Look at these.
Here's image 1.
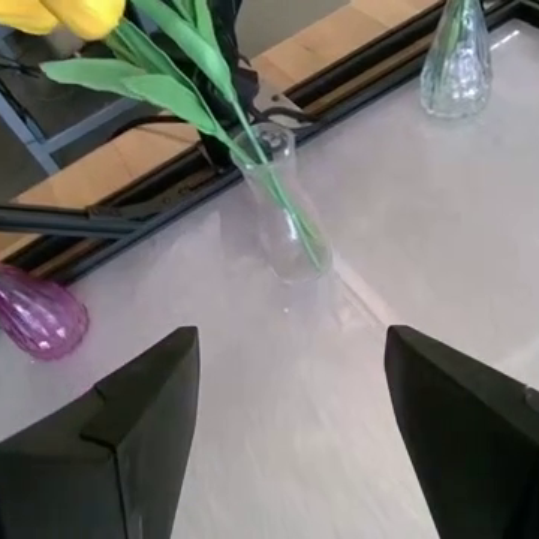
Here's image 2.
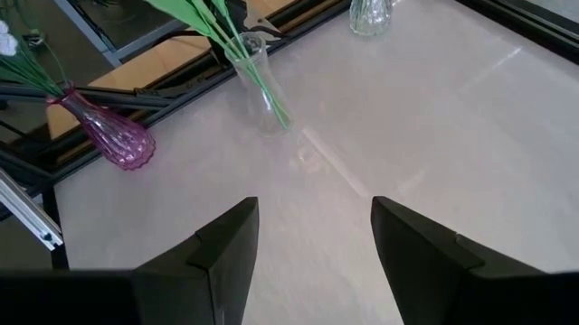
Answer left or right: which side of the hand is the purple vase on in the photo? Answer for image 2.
Left
